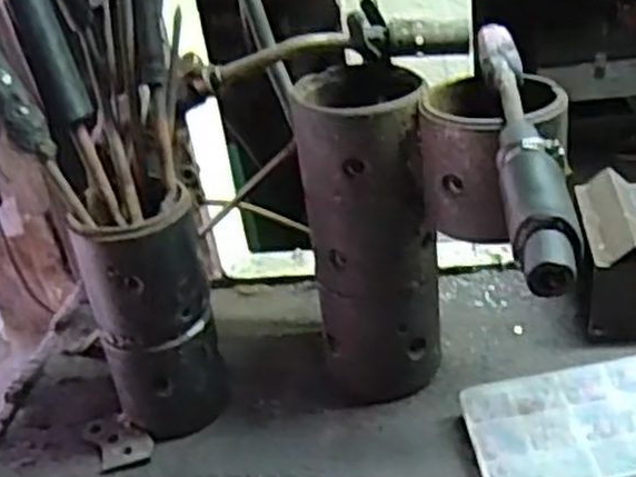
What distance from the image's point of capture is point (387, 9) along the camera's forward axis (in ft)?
2.573

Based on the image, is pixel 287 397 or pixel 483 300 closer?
pixel 287 397

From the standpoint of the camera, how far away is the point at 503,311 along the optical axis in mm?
674

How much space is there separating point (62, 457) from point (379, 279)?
267 millimetres

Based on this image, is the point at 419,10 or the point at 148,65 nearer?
the point at 148,65

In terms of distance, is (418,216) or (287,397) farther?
(287,397)

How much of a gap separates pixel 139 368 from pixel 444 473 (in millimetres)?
223

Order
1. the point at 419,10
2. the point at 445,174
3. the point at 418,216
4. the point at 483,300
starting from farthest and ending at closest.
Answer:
the point at 419,10 > the point at 483,300 > the point at 418,216 > the point at 445,174

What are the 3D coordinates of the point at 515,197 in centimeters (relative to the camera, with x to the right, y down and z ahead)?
(9.0, -1.9, 35.9)

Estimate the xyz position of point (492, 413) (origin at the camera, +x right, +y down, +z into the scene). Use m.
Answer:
(0.120, 0.121, 0.547)

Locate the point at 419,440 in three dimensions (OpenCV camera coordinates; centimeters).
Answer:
(7.2, 14.3, 56.4)

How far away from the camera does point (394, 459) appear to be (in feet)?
1.814

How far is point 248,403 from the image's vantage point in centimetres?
61.2

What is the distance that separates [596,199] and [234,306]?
1.079 ft

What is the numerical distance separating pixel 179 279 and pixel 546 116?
0.261 metres

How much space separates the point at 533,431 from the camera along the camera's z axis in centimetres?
52.9

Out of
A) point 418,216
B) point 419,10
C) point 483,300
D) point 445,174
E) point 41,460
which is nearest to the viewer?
point 445,174

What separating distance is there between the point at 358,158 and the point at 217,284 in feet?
0.943

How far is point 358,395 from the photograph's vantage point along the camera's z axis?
60.3cm

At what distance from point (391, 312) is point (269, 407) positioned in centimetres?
12.6

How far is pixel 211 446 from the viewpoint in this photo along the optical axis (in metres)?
0.587

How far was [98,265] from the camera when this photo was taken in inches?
21.12

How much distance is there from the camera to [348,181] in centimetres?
51.1
